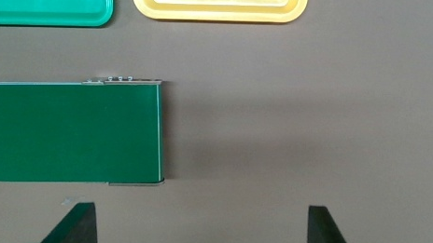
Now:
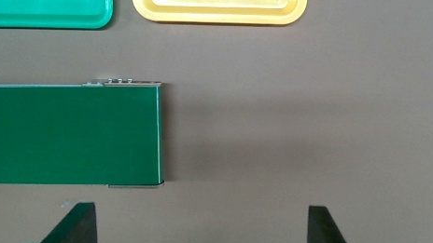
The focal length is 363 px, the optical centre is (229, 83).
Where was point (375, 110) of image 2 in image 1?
[376, 108]
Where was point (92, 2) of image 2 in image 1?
[93, 0]
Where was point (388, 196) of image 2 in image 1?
[388, 195]
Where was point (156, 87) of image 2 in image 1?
[156, 85]
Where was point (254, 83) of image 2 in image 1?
[254, 81]
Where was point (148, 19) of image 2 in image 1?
[149, 16]
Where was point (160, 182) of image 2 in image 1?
[160, 180]
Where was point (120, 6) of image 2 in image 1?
[121, 4]
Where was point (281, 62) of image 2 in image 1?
[281, 60]
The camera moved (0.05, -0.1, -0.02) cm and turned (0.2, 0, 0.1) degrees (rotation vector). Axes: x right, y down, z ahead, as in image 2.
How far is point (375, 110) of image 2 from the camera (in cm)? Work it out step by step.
Match in image 1: (376, 108)
Lens distortion: small
With the camera's turn undone = (376, 108) rotated by (-0.2, 0, -0.1) degrees = (376, 109)
Parallax in x = 376 - 375 = 1 px, too small to triangulate
Estimated depth ≈ 59.5 cm
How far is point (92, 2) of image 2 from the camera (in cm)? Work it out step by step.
Match in image 1: (93, 0)
Lens distortion: small
With the camera's turn undone = (93, 0) rotated by (-0.2, 0, -0.1) degrees = (93, 2)
Parallax in x = 93 - 92 = 1 px, too small to triangulate
Estimated depth ≈ 57.1 cm
